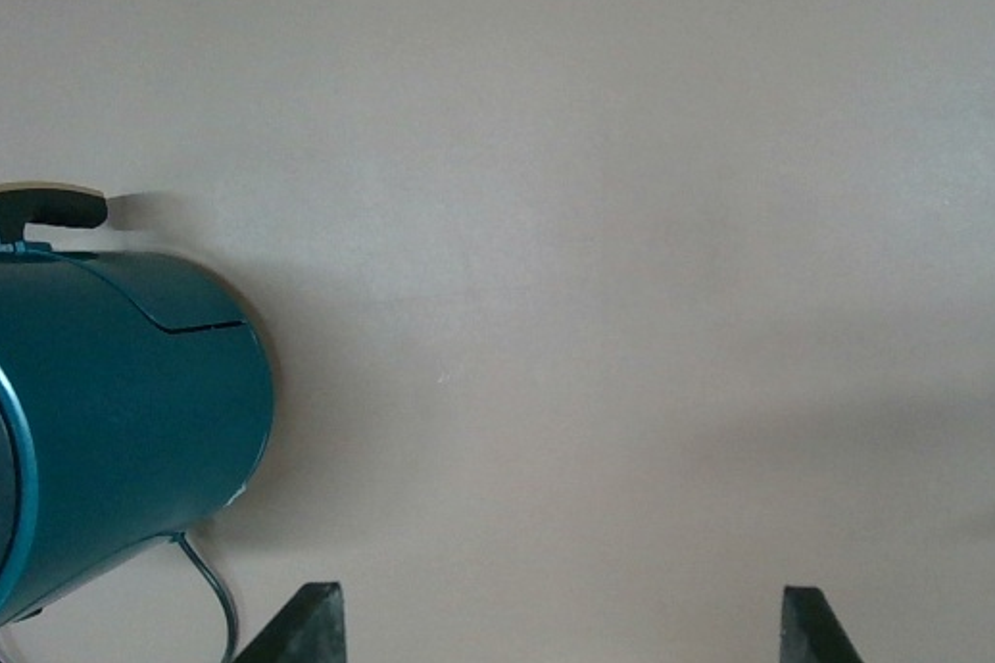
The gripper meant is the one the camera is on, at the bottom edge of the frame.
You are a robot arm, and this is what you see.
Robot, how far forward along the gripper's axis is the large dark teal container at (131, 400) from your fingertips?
276 millimetres ahead.

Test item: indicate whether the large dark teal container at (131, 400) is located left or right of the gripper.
I'd say left.

